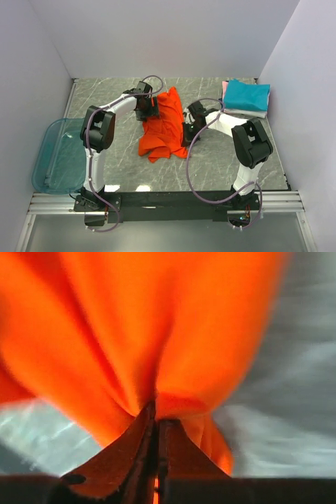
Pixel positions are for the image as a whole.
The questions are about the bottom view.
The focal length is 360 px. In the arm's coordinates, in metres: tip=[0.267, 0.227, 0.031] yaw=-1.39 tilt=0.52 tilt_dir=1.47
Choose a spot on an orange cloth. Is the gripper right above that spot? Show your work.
Orange cloth: at (102, 268)
Going straight down, the gripper lands at: (175, 391)
Offset right in the image ~ -0.029 m
Offset up in the image ~ 0.052 m
Image right, in the arm's axes = (cos(yaw), sin(yaw)) = (cos(-1.39), sin(-1.39)) = (0.180, -0.984)
Image up, in the arm's axes = (-sin(yaw), cos(yaw)) = (0.984, 0.180)
Move = offset right * image right + offset up * image up = -0.029 * (0.180, -0.984) + 0.052 * (0.984, 0.180) = (0.046, 0.038) m
Target = tip + move = (0.267, 0.227) + (0.046, 0.038) = (0.313, 0.265) m
Distance to move = sqrt(0.046**2 + 0.038**2) = 0.060 m
Lined up (within 0.02 m)? 0.060 >= 0.02, so no
